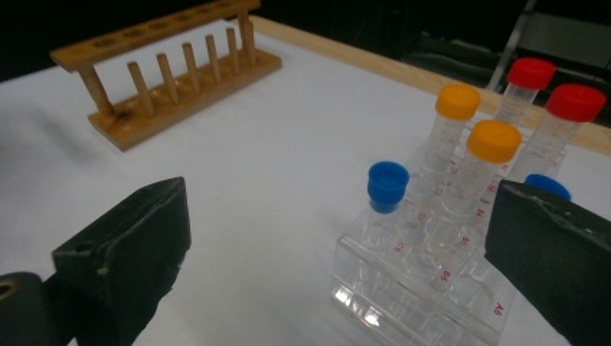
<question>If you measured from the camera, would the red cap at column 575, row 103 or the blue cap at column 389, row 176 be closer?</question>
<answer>the blue cap</answer>
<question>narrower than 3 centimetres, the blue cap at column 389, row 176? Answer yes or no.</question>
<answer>yes</answer>
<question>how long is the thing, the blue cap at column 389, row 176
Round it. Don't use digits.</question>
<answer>two centimetres</answer>
